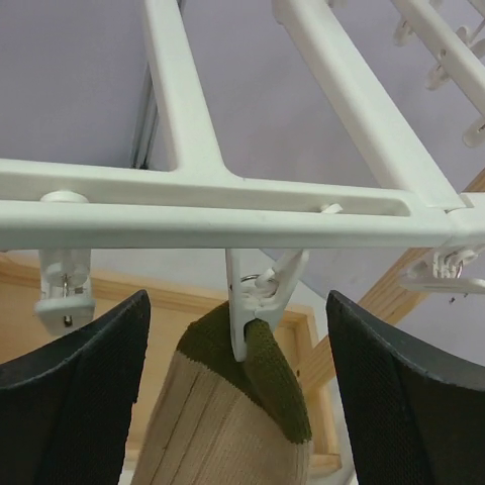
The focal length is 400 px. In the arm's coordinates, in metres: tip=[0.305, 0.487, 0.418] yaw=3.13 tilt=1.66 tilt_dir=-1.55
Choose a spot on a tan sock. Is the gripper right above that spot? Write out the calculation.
Tan sock: pixel (218, 394)
Spot straight below the gripper: (235, 298)
Error right in the image: about 0.002 m
Error up in the image: about -0.027 m
Image right, in the arm's axes = (cos(yaw), sin(yaw)) = (cos(3.13), sin(3.13)) = (-1.000, 0.012)
Image up, in the arm's axes = (-sin(yaw), cos(yaw)) = (-0.012, -1.000)
Move = error right * image right + error up * image up = 0.002 * (-1.000, 0.012) + (-0.027) * (-0.012, -1.000) = (-0.002, 0.027) m
Target = tip + move = (0.305, 0.487) + (-0.002, 0.027) = (0.303, 0.514) m
Distance to move = sqrt((-0.002)^2 + 0.027^2) = 0.027 m
Lined up (within 0.02 m)? 0.027 >= 0.02, so no
